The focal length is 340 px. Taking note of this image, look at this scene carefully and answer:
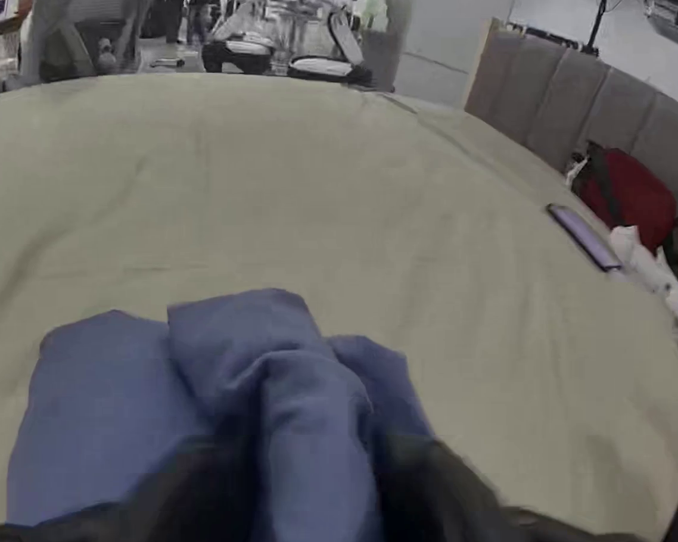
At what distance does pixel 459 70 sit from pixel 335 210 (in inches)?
127.83

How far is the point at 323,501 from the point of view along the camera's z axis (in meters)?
0.078

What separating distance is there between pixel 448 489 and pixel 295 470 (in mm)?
42

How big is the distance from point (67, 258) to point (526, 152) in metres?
0.988

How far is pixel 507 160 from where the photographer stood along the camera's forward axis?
2.182 ft

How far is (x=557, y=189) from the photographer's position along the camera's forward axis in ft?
2.043

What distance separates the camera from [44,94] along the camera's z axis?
49.1 cm

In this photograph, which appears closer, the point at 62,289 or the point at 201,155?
the point at 62,289

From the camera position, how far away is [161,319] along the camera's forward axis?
0.177 m

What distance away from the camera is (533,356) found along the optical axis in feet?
0.766

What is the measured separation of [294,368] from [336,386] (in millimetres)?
15

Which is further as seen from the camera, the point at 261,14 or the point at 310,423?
the point at 261,14

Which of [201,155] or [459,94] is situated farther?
[459,94]

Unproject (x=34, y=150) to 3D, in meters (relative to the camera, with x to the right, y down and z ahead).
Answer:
(-0.379, -0.159, 0.294)

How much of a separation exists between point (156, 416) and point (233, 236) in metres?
0.157

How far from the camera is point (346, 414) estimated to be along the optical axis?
0.099 meters

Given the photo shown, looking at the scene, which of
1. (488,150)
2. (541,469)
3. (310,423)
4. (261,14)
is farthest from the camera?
(261,14)

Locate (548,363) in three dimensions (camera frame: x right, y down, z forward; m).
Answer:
(0.167, 0.071, 0.231)

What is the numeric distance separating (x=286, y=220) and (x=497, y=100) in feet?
3.365

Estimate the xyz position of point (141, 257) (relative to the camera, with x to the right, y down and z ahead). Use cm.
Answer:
(-13.6, -1.0, 20.9)

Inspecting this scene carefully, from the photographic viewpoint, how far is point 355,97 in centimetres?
77.1

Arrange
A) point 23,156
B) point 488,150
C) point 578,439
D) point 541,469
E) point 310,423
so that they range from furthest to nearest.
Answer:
point 488,150, point 23,156, point 578,439, point 541,469, point 310,423

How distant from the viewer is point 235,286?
8.33 inches
